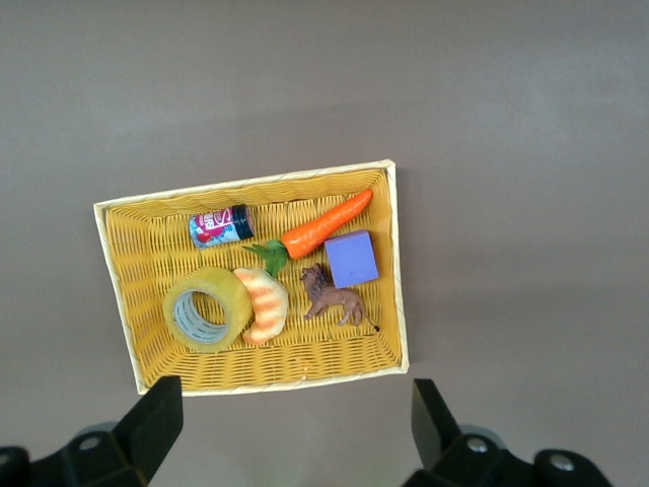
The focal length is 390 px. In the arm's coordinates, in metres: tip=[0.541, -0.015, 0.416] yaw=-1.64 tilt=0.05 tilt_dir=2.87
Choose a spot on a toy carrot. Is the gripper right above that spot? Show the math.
Toy carrot: at (300, 240)
Going straight down, the gripper lands at: (319, 243)
Offset right in the image ~ -0.024 m
Offset up in the image ~ 0.004 m
Image right, in the arm's axes = (cos(yaw), sin(yaw)) = (cos(-1.64), sin(-1.64)) = (-0.069, -0.998)
Image up, in the arm's axes = (-sin(yaw), cos(yaw)) = (0.998, -0.069)
Move = offset right * image right + offset up * image up = -0.024 * (-0.069, -0.998) + 0.004 * (0.998, -0.069) = (0.006, 0.024) m
Goal = tip + move = (0.541, -0.015) + (0.006, 0.024) = (0.547, 0.009) m
Length of the move = sqrt(0.006**2 + 0.024**2) = 0.025 m
Lined up (within 0.02 m)? 0.025 >= 0.02, so no
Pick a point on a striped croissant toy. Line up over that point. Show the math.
Striped croissant toy: at (269, 296)
Going straight down, the gripper lands at: (319, 243)
Offset right in the image ~ -0.070 m
Offset up in the image ~ -0.074 m
Image right, in the arm's axes = (cos(yaw), sin(yaw)) = (cos(-1.64), sin(-1.64)) = (-0.069, -0.998)
Image up, in the arm's axes = (-sin(yaw), cos(yaw)) = (0.998, -0.069)
Move = offset right * image right + offset up * image up = -0.070 * (-0.069, -0.998) + (-0.074) * (0.998, -0.069) = (-0.069, 0.075) m
Goal = tip + move = (0.541, -0.015) + (-0.069, 0.075) = (0.472, 0.060) m
Length of the move = sqrt((-0.069)**2 + 0.075**2) = 0.102 m
Lined up before moving (within 0.02 m)? 0.102 >= 0.02, so no
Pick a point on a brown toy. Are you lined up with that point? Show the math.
Brown toy: at (320, 289)
Going straight down, the gripper lands at: (319, 243)
Offset right in the image ~ 0.002 m
Offset up in the image ~ -0.066 m
Image right, in the arm's axes = (cos(yaw), sin(yaw)) = (cos(-1.64), sin(-1.64)) = (-0.069, -0.998)
Image up, in the arm's axes = (-sin(yaw), cos(yaw)) = (0.998, -0.069)
Move = offset right * image right + offset up * image up = 0.002 * (-0.069, -0.998) + (-0.066) * (0.998, -0.069) = (-0.066, 0.003) m
Goal = tip + move = (0.541, -0.015) + (-0.066, 0.003) = (0.475, -0.012) m
Length of the move = sqrt((-0.066)**2 + 0.003**2) = 0.066 m
Lined up (within 0.02 m)? 0.066 >= 0.02, so no
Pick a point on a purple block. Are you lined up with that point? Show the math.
Purple block: at (350, 253)
Going straight down, the gripper lands at: (319, 243)
Offset right in the image ~ 0.042 m
Offset up in the image ~ -0.009 m
Image right, in the arm's axes = (cos(yaw), sin(yaw)) = (cos(-1.64), sin(-1.64)) = (-0.069, -0.998)
Image up, in the arm's axes = (-sin(yaw), cos(yaw)) = (0.998, -0.069)
Move = offset right * image right + offset up * image up = 0.042 * (-0.069, -0.998) + (-0.009) * (0.998, -0.069) = (-0.012, -0.041) m
Goal = tip + move = (0.541, -0.015) + (-0.012, -0.041) = (0.529, -0.056) m
Length of the move = sqrt((-0.012)**2 + (-0.041)**2) = 0.043 m
Lined up (within 0.02 m)? 0.043 >= 0.02, so no
